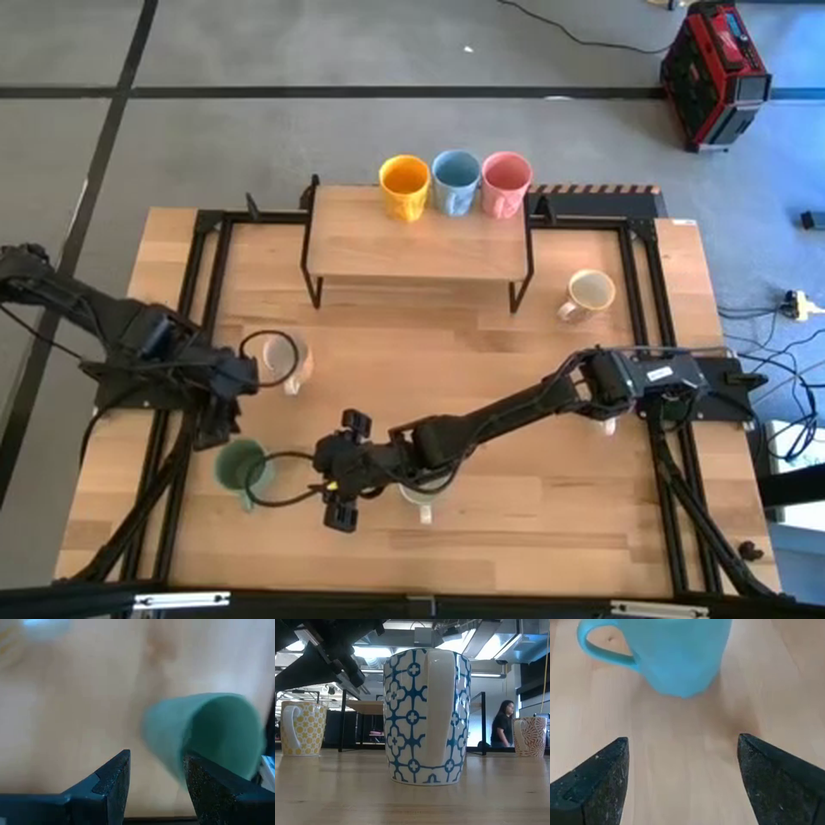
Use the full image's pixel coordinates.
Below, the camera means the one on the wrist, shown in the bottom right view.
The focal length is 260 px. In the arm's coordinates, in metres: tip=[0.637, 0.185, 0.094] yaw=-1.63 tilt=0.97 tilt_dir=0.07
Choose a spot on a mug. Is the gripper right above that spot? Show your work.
Mug: pixel (672, 627)
Going straight down, the gripper lands at: (693, 806)
Error right in the image ~ 0.000 m
Error up in the image ~ 0.082 m
Image right, in the arm's axes = (cos(yaw), sin(yaw)) = (cos(-1.63), sin(-1.63)) = (-0.059, -0.998)
Image up, in the arm's axes = (-sin(yaw), cos(yaw)) = (0.998, -0.059)
Move = error right * image right + error up * image up = 0.000 * (-0.059, -0.998) + 0.082 * (0.998, -0.059) = (0.082, -0.005) m
Target = tip + move = (0.637, 0.185) + (0.082, -0.005) = (0.719, 0.180) m
Distance to move = sqrt(0.082**2 + (-0.005)**2) = 0.082 m
Lined up (within 0.02 m)? 0.082 >= 0.02, so no
